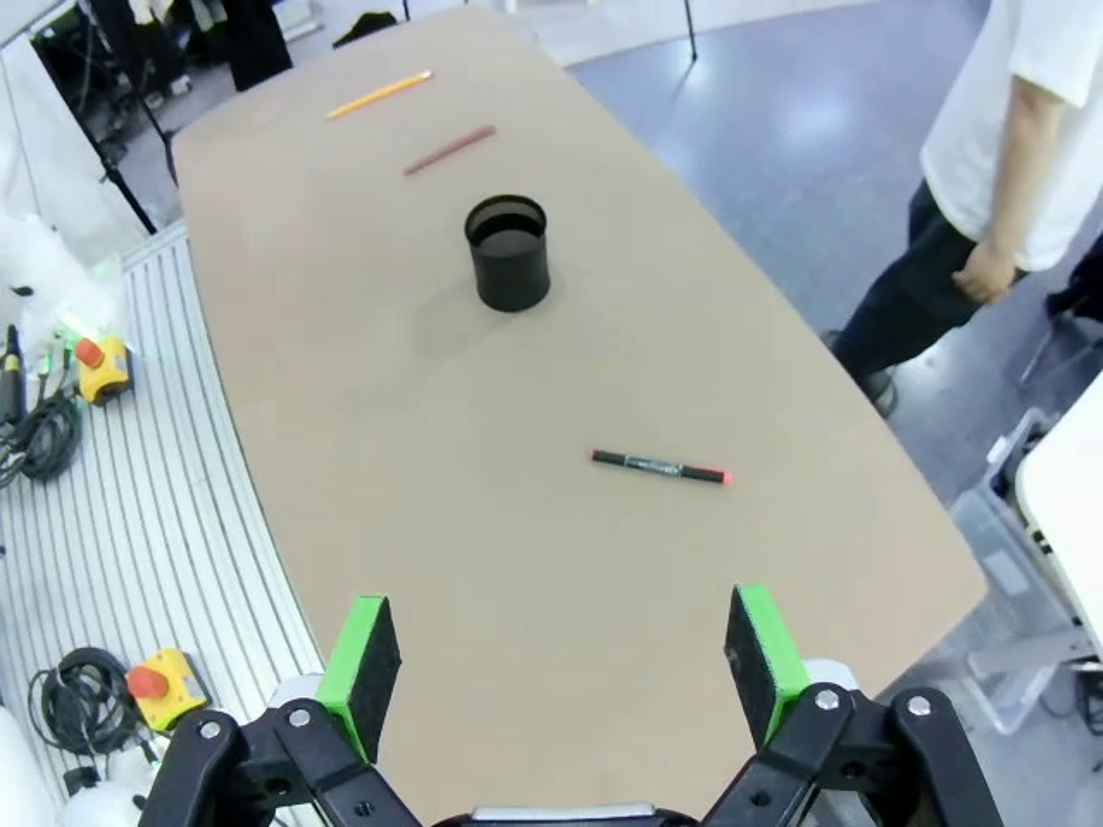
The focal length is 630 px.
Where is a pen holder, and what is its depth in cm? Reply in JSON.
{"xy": [504, 228], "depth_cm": 63.8}
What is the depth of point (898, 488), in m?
0.571
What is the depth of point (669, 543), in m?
0.560
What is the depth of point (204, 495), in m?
0.743
